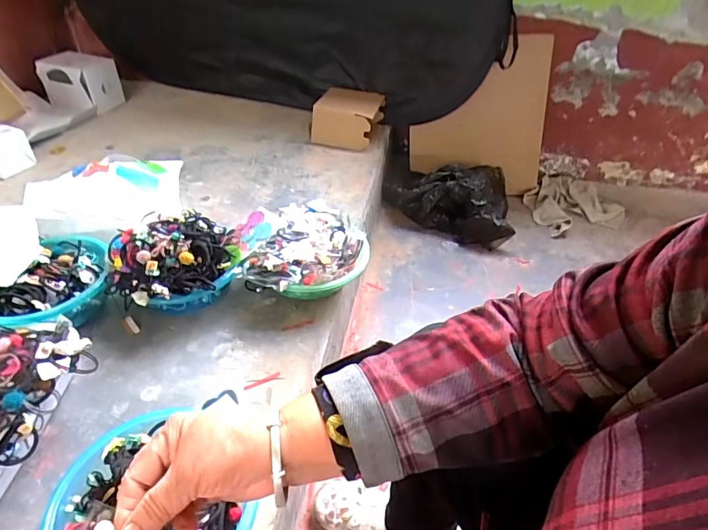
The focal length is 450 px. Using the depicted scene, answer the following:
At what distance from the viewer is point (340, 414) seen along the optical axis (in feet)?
1.023

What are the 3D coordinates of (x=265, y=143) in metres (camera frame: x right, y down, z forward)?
(-0.278, -0.382, 1.428)

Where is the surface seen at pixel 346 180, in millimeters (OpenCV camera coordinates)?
(-19, -232, 1240)

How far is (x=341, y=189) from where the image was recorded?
3.954 feet

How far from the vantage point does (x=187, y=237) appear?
78.3cm

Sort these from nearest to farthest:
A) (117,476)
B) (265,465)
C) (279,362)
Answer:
(265,465) < (117,476) < (279,362)

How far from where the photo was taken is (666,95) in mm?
1431

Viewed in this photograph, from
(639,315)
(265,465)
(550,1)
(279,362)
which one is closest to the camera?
(639,315)

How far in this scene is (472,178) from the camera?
1.353m

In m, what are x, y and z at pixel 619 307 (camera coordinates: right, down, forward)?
(0.157, 0.025, 0.268)

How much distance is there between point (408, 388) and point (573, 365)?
0.110 meters

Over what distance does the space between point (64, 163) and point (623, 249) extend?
5.459 ft

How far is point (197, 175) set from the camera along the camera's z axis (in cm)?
124.6

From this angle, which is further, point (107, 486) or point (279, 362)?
point (279, 362)

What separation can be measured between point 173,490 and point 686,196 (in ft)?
6.203

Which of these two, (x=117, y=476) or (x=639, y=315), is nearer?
(x=639, y=315)

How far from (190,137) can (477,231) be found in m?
0.926

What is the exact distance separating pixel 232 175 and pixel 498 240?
0.778 m

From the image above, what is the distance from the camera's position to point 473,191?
131.8cm

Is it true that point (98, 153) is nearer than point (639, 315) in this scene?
No

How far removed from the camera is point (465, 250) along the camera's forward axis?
4.331ft

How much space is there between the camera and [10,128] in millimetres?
1223

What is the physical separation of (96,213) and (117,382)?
14.67 inches
